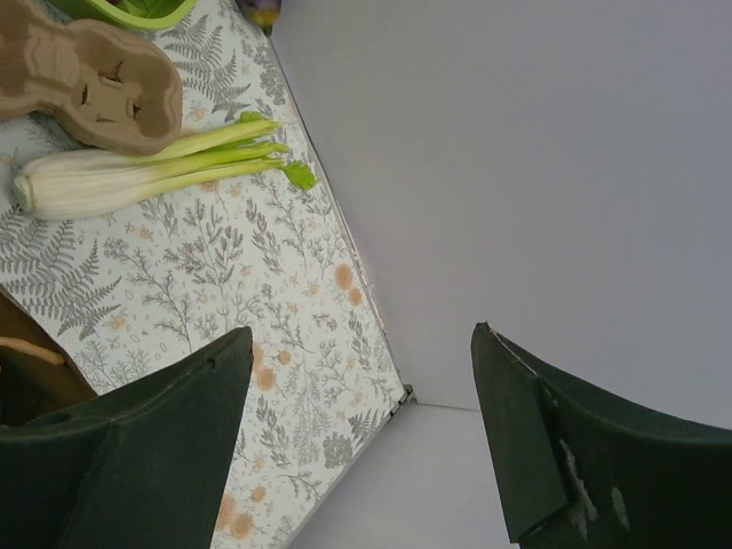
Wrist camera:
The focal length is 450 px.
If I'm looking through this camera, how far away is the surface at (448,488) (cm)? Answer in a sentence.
The surface at (448,488) sits 63.7 cm from the camera.
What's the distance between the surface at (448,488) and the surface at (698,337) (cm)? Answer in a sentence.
A string stretched from the surface at (448,488) to the surface at (698,337) would measure 37.3 cm.
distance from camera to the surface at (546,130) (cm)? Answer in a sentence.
The depth at the surface at (546,130) is 49.5 cm.
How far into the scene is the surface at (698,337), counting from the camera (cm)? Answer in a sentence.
The distance between the lens and the surface at (698,337) is 50.9 cm.
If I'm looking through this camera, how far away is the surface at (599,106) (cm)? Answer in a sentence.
Along the camera's viewing axis, the surface at (599,106) is 45.6 cm out.
